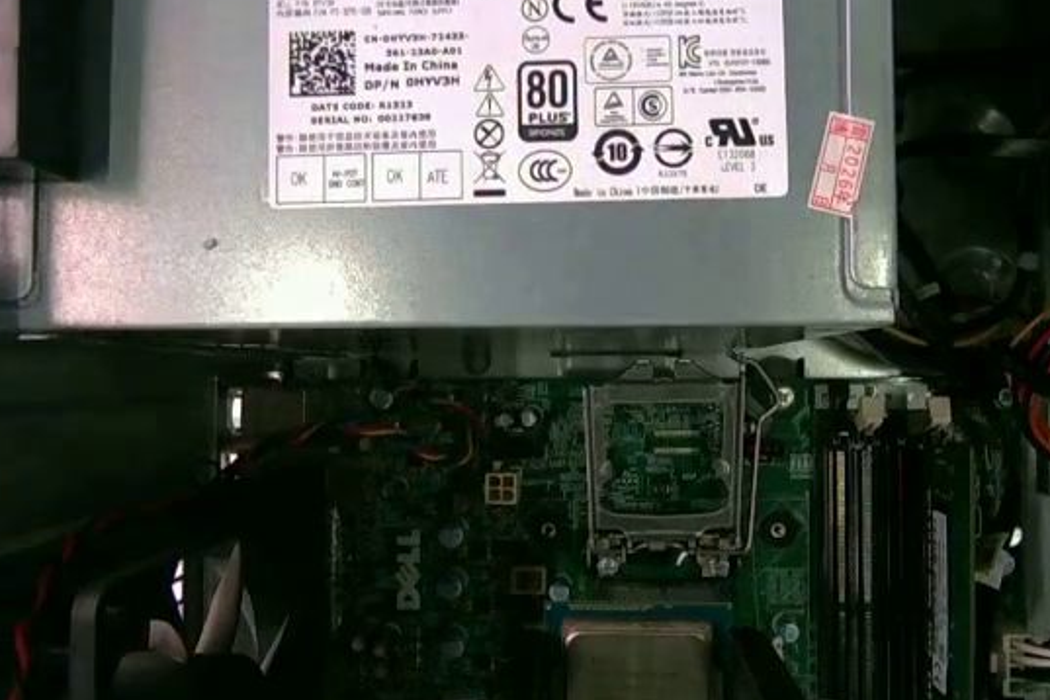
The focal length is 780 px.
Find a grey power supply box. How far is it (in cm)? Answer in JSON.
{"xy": [480, 266], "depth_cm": 11.5}
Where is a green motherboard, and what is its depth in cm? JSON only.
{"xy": [438, 521], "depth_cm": 25.5}
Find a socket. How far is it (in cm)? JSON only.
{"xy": [657, 456], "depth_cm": 25.5}
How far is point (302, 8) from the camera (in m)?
0.116
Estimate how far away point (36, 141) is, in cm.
10.8
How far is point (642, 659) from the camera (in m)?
0.150
